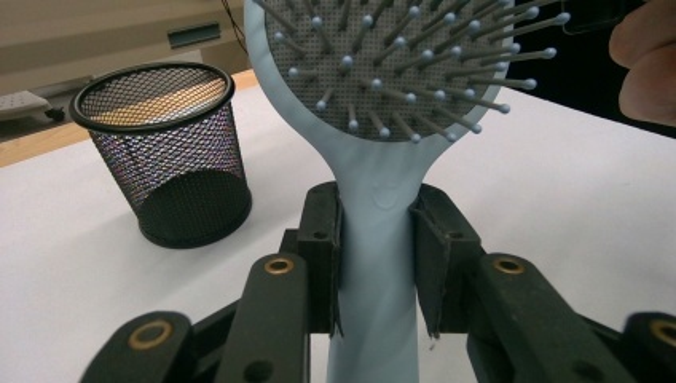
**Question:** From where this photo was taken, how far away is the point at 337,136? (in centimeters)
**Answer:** I'd estimate 8.4 centimeters.

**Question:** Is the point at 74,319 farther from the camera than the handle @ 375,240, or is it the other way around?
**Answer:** That's the point at 74,319.

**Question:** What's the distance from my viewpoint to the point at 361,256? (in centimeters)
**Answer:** That's 8.9 centimeters.

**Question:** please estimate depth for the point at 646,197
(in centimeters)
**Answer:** Around 28.5 centimeters.

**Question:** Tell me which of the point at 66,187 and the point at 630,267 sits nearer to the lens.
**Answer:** The point at 630,267, by the look of it.

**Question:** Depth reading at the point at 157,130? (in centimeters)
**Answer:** It's 17.7 centimeters away.

